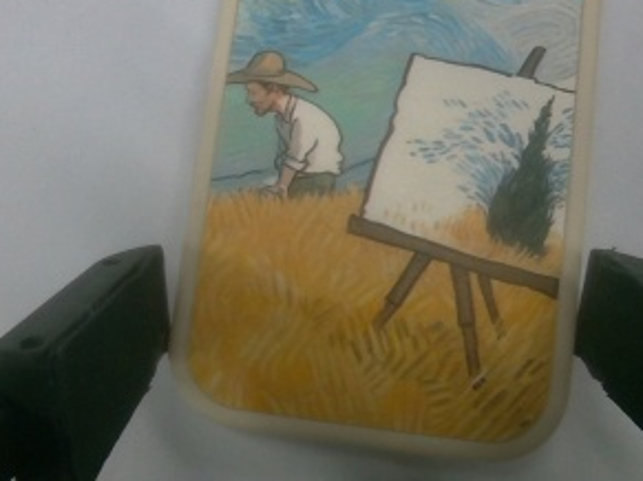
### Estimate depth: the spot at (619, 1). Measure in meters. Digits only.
0.114

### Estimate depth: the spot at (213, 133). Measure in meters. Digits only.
0.090

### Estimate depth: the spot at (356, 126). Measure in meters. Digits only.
0.088

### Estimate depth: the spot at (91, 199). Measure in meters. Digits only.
0.112

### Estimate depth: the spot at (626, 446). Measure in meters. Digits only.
0.107

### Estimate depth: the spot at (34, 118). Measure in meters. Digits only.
0.114

